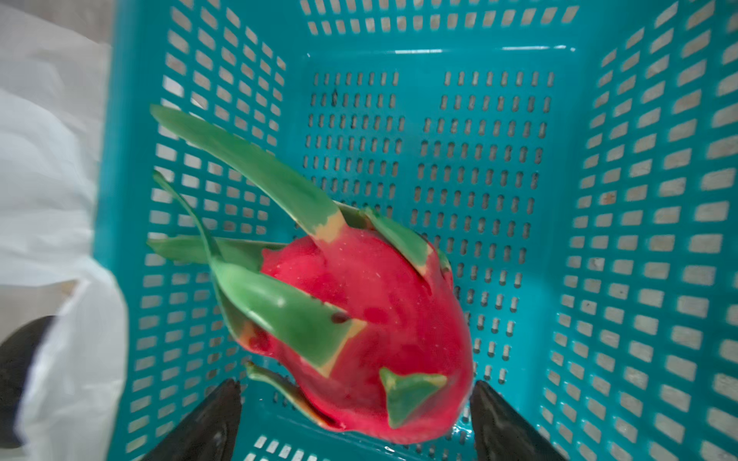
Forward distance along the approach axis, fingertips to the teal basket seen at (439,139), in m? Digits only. 0.132
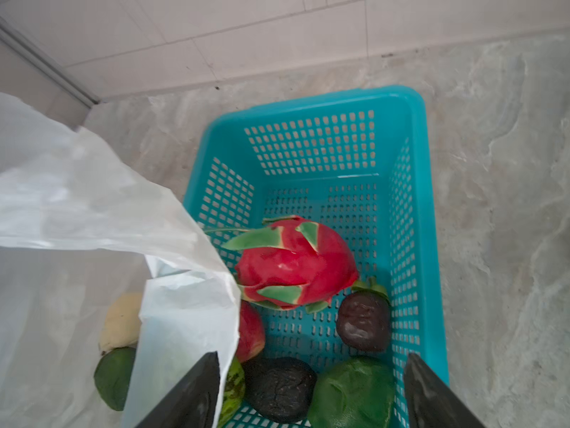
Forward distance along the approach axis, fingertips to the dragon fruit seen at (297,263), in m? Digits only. 0.128
